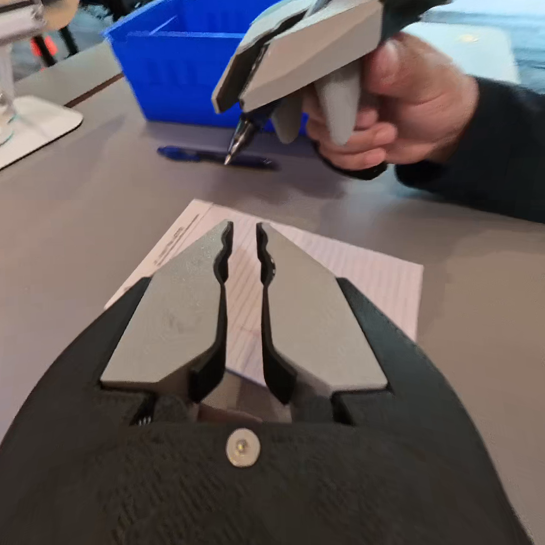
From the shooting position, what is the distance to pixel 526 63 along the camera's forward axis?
2.238 m

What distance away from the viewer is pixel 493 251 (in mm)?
243

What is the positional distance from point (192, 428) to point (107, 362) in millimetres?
29

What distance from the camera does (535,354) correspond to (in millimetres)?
198

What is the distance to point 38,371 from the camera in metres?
0.177

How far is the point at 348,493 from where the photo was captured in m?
0.049

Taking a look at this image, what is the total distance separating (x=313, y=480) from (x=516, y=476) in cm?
17.3

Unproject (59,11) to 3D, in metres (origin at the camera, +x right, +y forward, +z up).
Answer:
(-0.233, 0.264, 0.285)

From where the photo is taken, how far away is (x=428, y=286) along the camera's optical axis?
22.3 centimetres

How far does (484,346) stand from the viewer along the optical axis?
0.200 meters

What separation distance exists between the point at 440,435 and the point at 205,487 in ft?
0.149

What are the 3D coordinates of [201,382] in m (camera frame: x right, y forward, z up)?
(-0.019, 0.072, -0.027)

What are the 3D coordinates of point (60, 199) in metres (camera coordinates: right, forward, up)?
(-0.220, 0.266, 0.076)

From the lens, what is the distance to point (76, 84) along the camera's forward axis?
42.0 cm

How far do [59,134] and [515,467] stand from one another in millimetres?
513

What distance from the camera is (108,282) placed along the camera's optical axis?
215 millimetres

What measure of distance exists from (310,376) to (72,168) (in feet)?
1.182

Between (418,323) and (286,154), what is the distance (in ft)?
0.703
